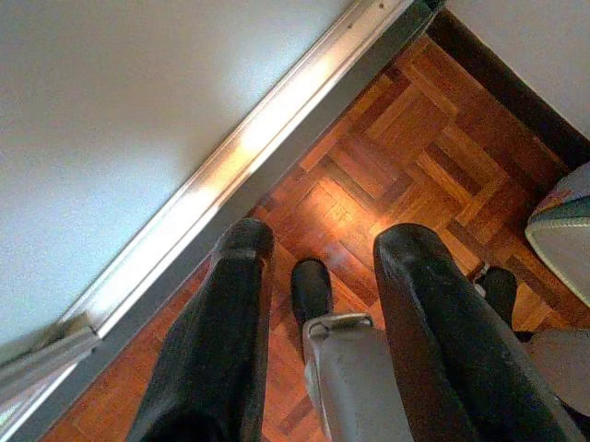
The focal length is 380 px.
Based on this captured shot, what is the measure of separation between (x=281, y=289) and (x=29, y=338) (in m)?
0.376

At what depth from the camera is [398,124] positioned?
0.682 m

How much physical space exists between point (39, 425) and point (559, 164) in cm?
99.0

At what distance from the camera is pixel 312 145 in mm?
602

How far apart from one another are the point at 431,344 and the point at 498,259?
0.709 m

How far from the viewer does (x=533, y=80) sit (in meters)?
0.605

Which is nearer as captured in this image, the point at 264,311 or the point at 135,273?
the point at 264,311

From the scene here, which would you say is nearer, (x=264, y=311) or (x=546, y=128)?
(x=264, y=311)

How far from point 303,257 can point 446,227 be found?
0.265 metres

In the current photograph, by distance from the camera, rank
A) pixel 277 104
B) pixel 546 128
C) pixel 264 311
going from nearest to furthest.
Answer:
pixel 264 311, pixel 277 104, pixel 546 128

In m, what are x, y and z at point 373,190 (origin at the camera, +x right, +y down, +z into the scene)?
(0.137, -0.054, 0.682)

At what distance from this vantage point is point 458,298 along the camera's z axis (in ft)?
0.219

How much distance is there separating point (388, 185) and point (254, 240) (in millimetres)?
626

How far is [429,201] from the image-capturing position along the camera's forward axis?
0.682 meters

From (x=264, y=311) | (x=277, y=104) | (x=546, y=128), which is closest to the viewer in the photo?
(x=264, y=311)

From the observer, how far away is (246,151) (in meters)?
0.530

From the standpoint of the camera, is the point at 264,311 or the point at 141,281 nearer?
the point at 264,311

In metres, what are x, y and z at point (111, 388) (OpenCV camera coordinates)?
(-0.333, 0.299, 0.664)

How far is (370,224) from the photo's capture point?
0.682 meters

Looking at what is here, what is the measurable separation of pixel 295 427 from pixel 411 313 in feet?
2.287

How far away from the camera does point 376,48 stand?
57.1 cm

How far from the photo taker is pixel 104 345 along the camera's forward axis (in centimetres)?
59.0

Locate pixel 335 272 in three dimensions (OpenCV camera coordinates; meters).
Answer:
(0.067, 0.094, 0.684)
